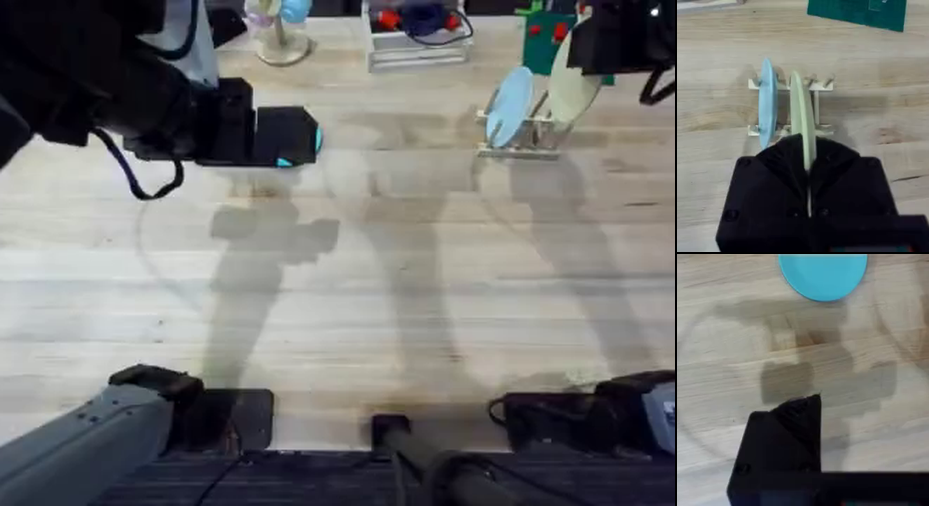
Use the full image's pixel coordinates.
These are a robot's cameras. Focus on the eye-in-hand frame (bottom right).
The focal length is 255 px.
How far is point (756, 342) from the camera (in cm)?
33.4
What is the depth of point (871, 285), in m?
0.347
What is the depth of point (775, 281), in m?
0.325
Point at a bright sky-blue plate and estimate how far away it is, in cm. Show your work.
Pixel: (822, 273)
Endpoints: (784, 277), (862, 277)
Span in pixels = 862 - 784 = 78 px
True span ≈ 10.1 cm
Depth = focal length · true span / span in pixels = 255 · 10.1 / 78 = 33.0 cm
